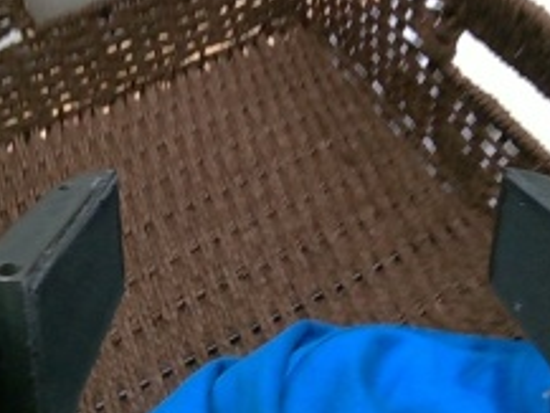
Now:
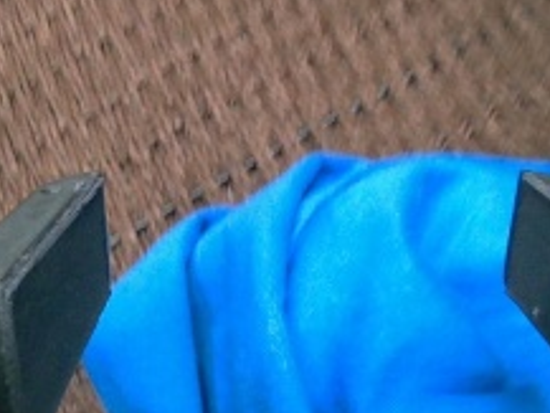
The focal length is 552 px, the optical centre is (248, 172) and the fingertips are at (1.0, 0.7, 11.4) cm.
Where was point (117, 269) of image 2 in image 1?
[145, 407]
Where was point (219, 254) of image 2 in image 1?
[233, 385]
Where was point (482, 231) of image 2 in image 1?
[429, 388]
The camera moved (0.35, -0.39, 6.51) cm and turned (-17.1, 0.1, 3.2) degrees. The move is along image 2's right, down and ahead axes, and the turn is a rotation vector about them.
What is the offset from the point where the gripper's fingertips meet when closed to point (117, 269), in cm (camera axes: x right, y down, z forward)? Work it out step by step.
Same point in image 1: (145, 407)
Lens distortion: small
Corrected for the turn = (145, 407) rotated by (17.1, -0.1, -3.2) degrees = (160, 235)
Shift in x = 160 - 117 = 43 px
Pixels from centre = 160 - 248 = -88 px
Depth = (focal length * move right - pixels from centre * move ahead) / shift = (552 * 0.35 - (-88) * 6.51) / 43 = (193.2 - (-572.88)) / 43 = 766.08 / 43 = 17.8 cm
Right of the camera = (x - centre x) * depth / focal length = (117 - 248) * 17.8 / 552 = -4.2 cm
Down from the camera = (y - centre y) * depth / focal length = (269 - 172) * 17.8 / 552 = 3.1 cm
From the fingertips = (right, down, depth) - fingertips = (-4.2, 3.1, 17.8) - (1.0, 0.7, 11.4) = (-5.2, 2.4, 6.4) cm
Would closing now pinch that exact spot? no
